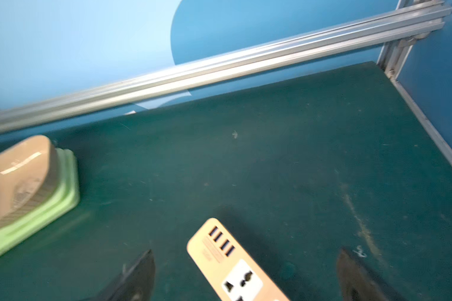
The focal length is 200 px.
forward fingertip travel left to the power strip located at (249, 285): 2.7 inches
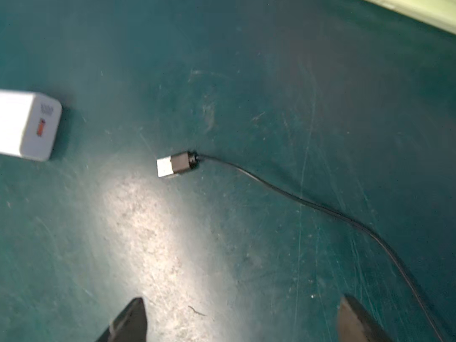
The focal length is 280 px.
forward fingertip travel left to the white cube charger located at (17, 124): 5.8 inches
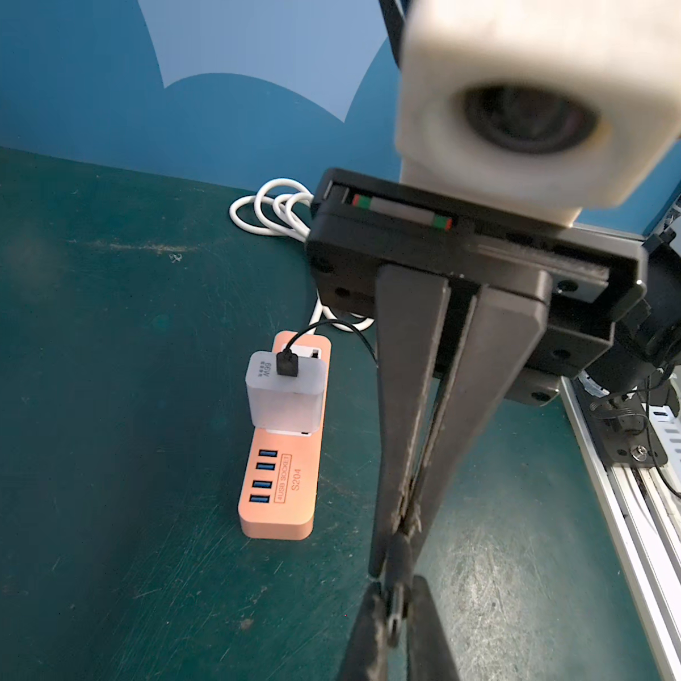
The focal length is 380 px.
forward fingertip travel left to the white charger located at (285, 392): 6.0 inches
